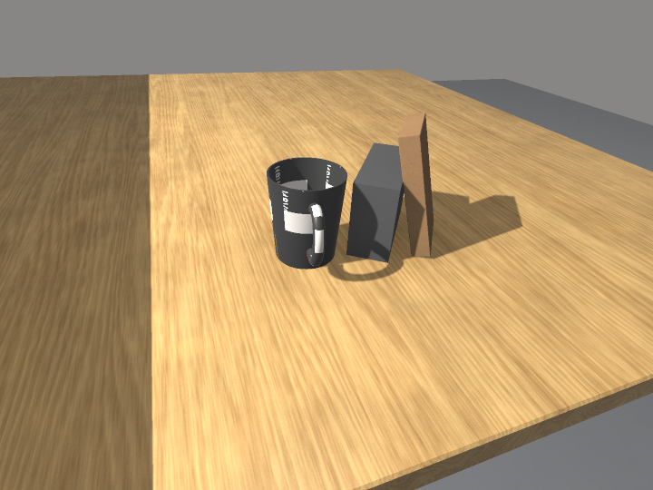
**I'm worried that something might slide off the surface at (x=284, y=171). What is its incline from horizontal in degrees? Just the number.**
86

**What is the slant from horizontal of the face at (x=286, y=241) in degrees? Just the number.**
86

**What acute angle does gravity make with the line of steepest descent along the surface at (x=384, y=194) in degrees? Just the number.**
0

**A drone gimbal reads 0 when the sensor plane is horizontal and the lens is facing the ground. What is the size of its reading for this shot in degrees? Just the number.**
56

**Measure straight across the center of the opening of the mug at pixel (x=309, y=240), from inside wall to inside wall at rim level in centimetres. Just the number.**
6.8

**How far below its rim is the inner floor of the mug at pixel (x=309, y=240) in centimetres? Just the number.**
8.0

